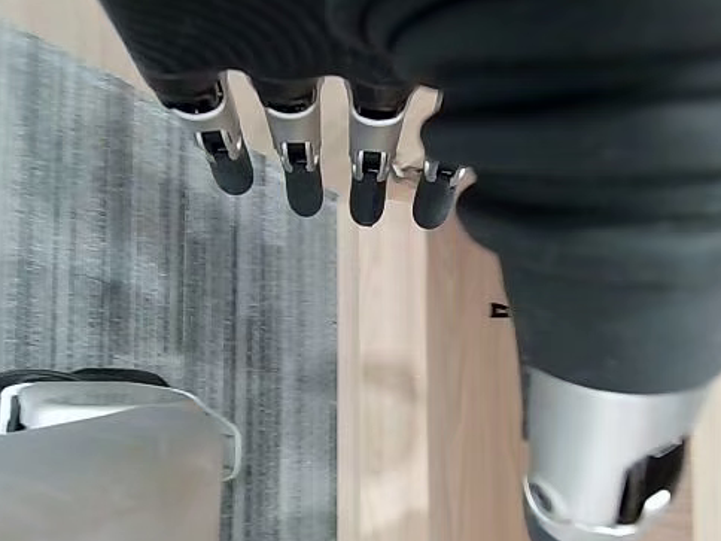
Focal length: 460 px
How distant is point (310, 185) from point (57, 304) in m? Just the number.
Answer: 0.416
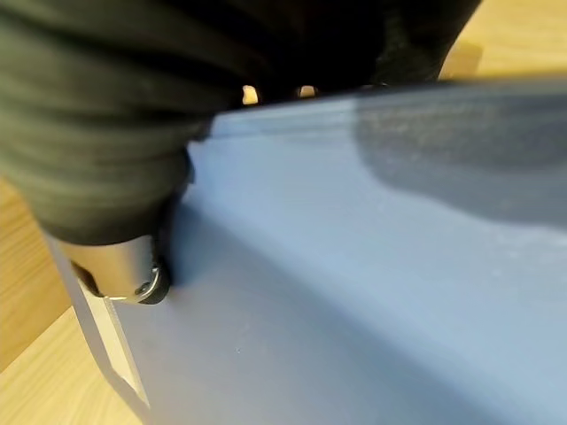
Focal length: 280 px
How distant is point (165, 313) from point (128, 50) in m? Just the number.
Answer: 0.091
